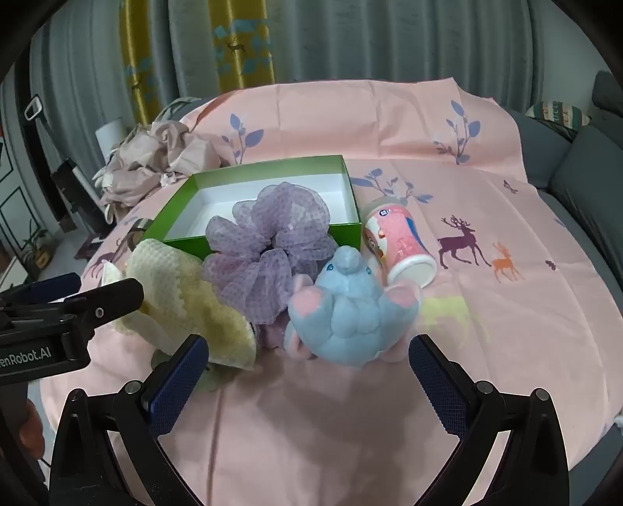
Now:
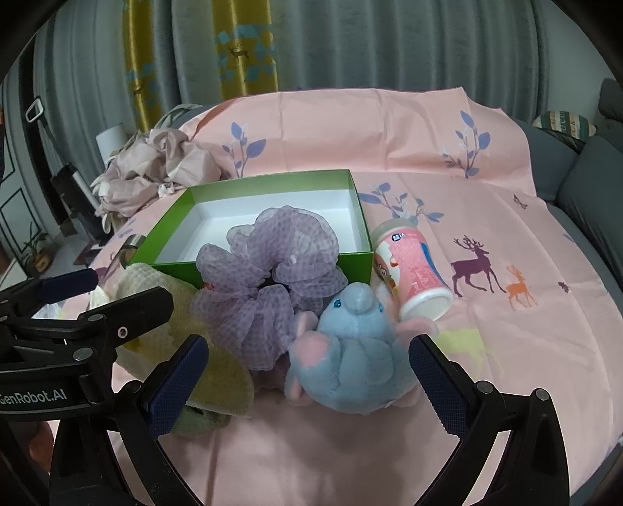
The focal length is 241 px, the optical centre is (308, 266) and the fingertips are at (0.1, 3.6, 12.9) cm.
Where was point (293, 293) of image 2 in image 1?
[291, 256]
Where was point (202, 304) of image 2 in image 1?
[211, 267]
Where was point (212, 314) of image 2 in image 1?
[220, 275]
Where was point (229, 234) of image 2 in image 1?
[234, 208]
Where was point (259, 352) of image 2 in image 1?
[261, 307]
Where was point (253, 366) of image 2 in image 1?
[256, 320]
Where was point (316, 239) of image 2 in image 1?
[310, 210]
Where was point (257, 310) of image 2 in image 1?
[260, 271]
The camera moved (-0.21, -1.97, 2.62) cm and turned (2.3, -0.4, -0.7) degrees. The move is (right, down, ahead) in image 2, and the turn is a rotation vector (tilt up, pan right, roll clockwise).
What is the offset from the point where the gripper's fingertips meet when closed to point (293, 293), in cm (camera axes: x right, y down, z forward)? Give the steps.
Same point in image 1: (291, 256)
Lens distortion: small
Corrected for the turn = (291, 256) rotated by (-2.3, 0.4, 0.7) degrees = (293, 265)
Disparity in y = 265 − 293 = -28 px
Pixels from centre = 265 − 266 = -1 px
Depth = (focal length × move down − pixels from centre × move ahead) / disparity = (241 × (-1.97) − (-1) × 2.62) / (-28) = (-474.77 − (-2.62)) / (-28) = -472.15 / (-28) = 16.9 cm
Right of the camera = (x − centre x) × depth / focal length = (293 − 308) × 16.9 / 241 = -1.1 cm
Down from the camera = (y − centre y) × depth / focal length = (293 − 266) × 16.9 / 241 = 1.9 cm
Offset = (right, down, depth) − fingertips = (-1.1, 1.9, 16.9) − (0.1, 3.6, 12.9) = (-1.2, -1.7, 4.0) cm
Would closing now pinch that exact spot? no
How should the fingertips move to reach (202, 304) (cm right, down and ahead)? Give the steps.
Same point in image 1: (211, 267)
Lens distortion: too large to triangulate
Depth ≈ 15.4 cm
Right of the camera ≈ -7.4 cm
Down from the camera ≈ 2.7 cm
Offset = (right, down, depth) − fingertips = (-7.4, 2.7, 15.4) − (0.1, 3.6, 12.9) = (-7.5, -0.9, 2.5) cm
Would closing now pinch that exact spot? no
